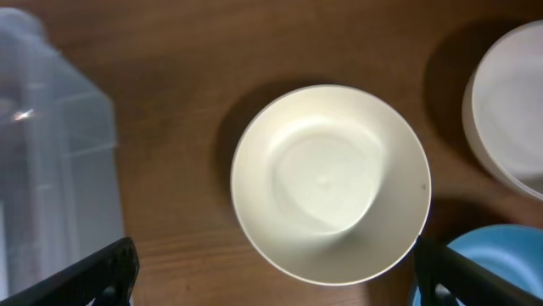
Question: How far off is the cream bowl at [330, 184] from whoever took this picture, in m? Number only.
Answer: 0.325

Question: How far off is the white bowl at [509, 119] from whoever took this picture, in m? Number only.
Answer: 0.332

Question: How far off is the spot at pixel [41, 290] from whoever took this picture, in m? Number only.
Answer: 0.061

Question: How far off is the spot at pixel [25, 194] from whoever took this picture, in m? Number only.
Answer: 0.331

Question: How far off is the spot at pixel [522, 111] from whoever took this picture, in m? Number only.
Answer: 0.333

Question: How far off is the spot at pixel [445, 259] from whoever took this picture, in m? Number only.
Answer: 0.077

